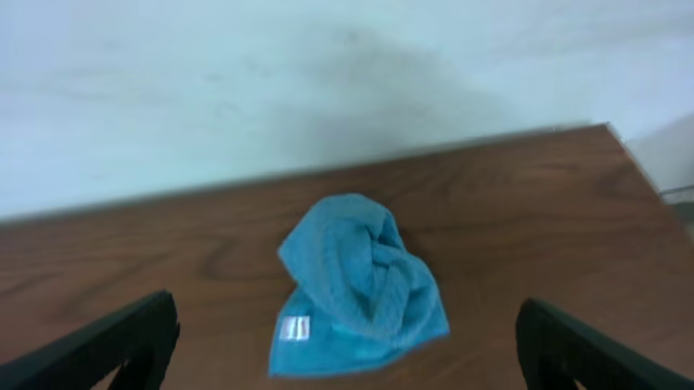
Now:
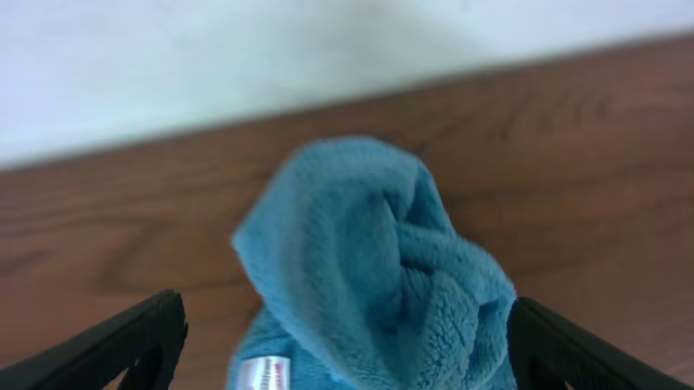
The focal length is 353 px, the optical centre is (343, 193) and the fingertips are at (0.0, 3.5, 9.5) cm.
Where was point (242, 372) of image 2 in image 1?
[283, 323]
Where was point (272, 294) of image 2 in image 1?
[303, 279]
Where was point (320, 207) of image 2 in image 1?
[330, 232]
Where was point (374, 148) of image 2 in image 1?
[360, 201]
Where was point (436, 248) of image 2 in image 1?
[391, 255]
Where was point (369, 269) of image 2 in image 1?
[355, 265]
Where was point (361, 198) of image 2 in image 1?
[352, 228]
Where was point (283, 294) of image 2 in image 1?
[310, 277]
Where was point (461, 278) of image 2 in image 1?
[404, 271]
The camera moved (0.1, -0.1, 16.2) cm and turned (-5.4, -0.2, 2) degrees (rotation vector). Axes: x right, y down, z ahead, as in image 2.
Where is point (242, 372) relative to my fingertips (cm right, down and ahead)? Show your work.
Same point in image 1: (283, 323)
Lens distortion: small
Without the rotation = (283, 323) rotated by (5.4, 0.2, -2) degrees = (290, 288)
Shift in y = 288 - 372 = -84 px
Pixels from centre = 288 - 193 = 95 px
Depth = (focal length * move down - pixels from centre * move ahead) / shift = (353 * (-0.1) - 95 * 16.2) / (-84) = (-35.3 - 1539) / (-84) = -1574.3 / (-84) = 18.7 cm
Right of the camera = (x - centre x) * depth / focal length = (242 - 343) * 18.7 / 353 = -5.4 cm
Down from the camera = (y - centre y) * depth / focal length = (372 - 193) * 18.7 / 353 = 9.5 cm
From the fingertips = (right, down, depth) - fingertips = (-5.4, 9.5, 18.7) - (0.0, 3.5, 9.5) = (-5.4, 6.0, 9.2) cm
Between the fingers? no
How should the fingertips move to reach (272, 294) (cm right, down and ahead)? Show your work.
Same point in image 1: (303, 279)
Lens distortion: small
Without the rotation = (303, 279) rotated by (5.4, 0.2, -2) degrees = (307, 246)
Shift in y = 246 - 294 = -48 px
Pixels from centre = 246 - 193 = 53 px
Depth = (focal length * move down - pixels from centre * move ahead) / shift = (353 * (-0.1) - 53 * 16.2) / (-48) = (-35.3 - 858.6) / (-48) = -893.9 / (-48) = 18.6 cm
Right of the camera = (x - centre x) * depth / focal length = (272 - 343) * 18.6 / 353 = -3.7 cm
Down from the camera = (y - centre y) * depth / focal length = (294 - 193) * 18.6 / 353 = 5.3 cm
From the fingertips = (right, down, depth) - fingertips = (-3.7, 5.3, 18.6) - (0.0, 3.5, 9.5) = (-3.7, 1.8, 9.1) cm
Between the fingers? no
